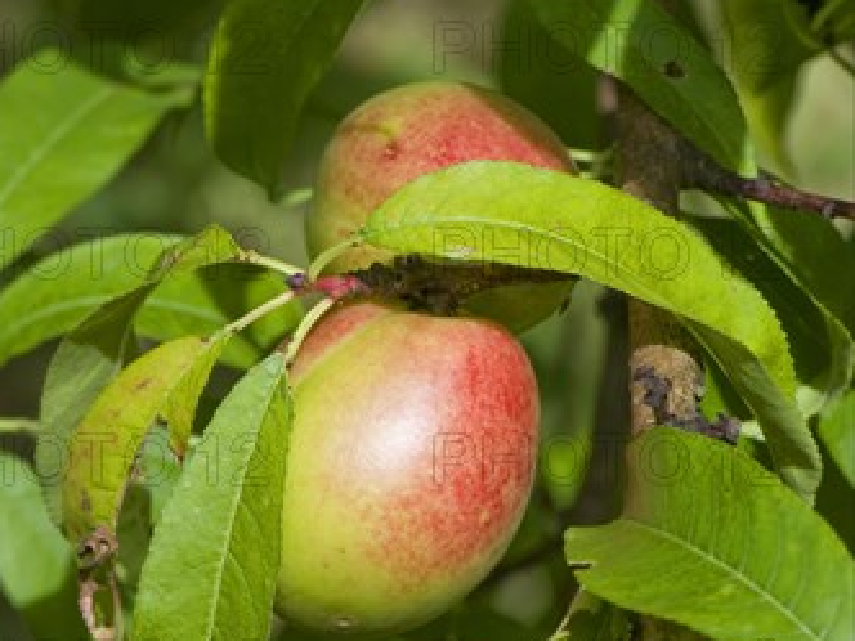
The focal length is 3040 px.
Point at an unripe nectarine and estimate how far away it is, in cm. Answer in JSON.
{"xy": [403, 464], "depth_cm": 57.5}
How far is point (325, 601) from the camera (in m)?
0.58
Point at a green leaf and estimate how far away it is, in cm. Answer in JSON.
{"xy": [209, 608], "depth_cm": 55.9}
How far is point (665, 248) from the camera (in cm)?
55.2
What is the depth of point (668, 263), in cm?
55.0
